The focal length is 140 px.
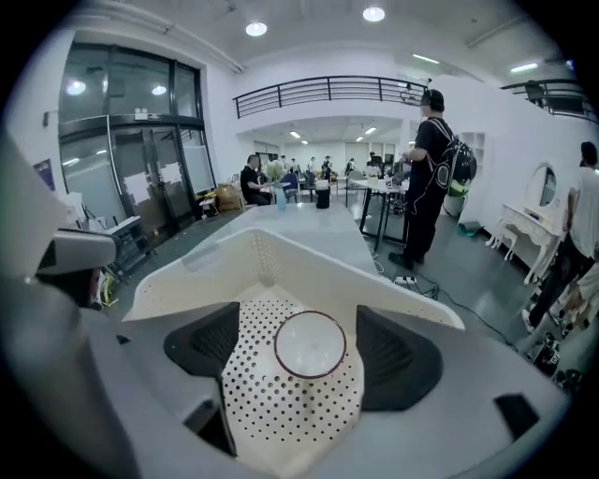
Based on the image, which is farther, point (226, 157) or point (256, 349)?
point (226, 157)

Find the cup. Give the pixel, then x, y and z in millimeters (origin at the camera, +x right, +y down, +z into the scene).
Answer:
(310, 345), at (12, 115, 129)

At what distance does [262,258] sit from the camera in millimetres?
315

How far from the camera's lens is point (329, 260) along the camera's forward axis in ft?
0.58

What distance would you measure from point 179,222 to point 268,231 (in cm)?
372.6

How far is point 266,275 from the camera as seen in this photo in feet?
1.10

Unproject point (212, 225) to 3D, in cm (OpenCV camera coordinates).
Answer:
(-188.5, -25.9, 280.4)

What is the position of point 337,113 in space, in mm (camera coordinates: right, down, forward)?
(1048, -3430, 3094)

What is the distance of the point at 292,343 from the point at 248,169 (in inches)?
101.98

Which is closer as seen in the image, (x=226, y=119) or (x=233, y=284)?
(x=233, y=284)

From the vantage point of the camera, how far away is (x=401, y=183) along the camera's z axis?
1.14m

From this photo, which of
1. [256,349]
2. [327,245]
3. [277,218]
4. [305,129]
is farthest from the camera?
[305,129]

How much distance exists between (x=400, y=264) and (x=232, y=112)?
573.2 centimetres

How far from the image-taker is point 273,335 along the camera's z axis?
0.723 ft

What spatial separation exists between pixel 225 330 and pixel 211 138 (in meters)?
4.67

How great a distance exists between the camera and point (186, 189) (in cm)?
284.3

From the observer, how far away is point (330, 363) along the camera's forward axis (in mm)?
111

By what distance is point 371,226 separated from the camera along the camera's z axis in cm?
221.9
